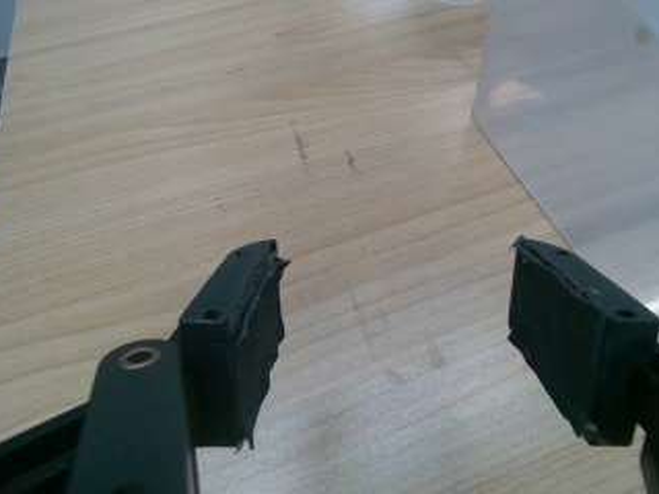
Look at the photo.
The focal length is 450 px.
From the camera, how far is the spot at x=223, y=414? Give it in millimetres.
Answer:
75 mm
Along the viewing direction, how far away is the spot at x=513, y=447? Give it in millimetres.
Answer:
138 mm
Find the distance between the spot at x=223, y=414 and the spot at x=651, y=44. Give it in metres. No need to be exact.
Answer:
0.14 m
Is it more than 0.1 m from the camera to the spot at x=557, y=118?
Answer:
yes
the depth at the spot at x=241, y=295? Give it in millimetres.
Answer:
79 mm
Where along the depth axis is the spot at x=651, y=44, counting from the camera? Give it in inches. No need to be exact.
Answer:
5 in
